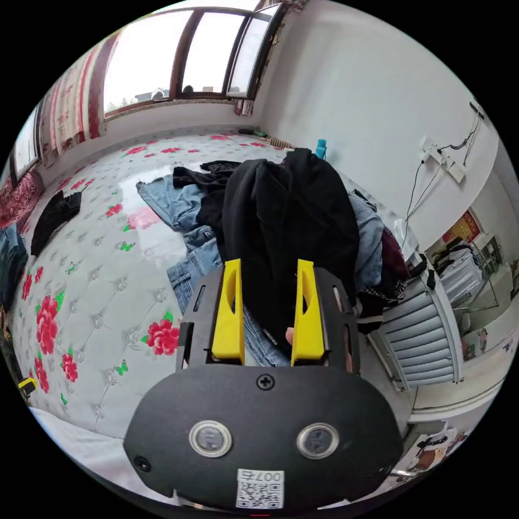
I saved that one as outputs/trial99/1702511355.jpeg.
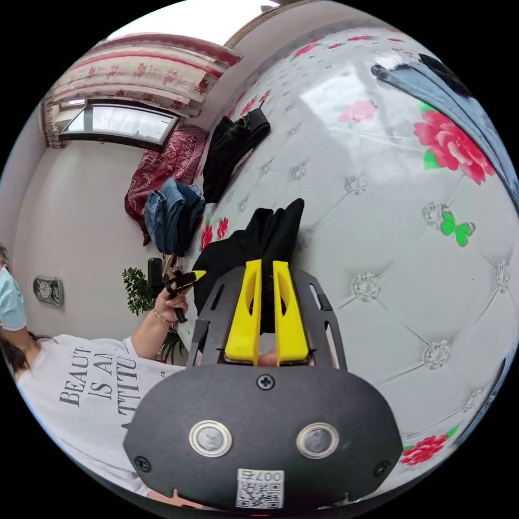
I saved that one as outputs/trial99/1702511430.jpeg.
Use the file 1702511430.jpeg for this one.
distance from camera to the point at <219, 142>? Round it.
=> 38cm
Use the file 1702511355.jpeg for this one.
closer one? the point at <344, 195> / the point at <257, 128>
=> the point at <344, 195>
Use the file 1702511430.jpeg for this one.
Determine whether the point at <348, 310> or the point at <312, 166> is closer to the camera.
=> the point at <348, 310>
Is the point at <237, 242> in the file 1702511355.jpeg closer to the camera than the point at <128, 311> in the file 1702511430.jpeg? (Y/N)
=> Y
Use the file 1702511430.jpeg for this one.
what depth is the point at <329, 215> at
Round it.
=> 18cm
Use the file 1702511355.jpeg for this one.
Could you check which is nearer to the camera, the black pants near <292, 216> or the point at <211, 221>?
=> the black pants near <292, 216>
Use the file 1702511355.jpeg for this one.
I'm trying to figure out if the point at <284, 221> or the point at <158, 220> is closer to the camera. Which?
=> the point at <284, 221>
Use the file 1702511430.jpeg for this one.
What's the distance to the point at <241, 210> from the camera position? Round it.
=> 36cm
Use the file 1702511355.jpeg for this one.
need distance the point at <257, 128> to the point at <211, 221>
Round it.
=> 174cm
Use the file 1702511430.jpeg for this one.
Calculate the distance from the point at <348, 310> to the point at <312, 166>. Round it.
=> 22cm
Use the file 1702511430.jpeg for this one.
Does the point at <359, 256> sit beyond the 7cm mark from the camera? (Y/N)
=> Y
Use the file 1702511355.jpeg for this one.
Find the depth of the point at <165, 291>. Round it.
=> 28cm
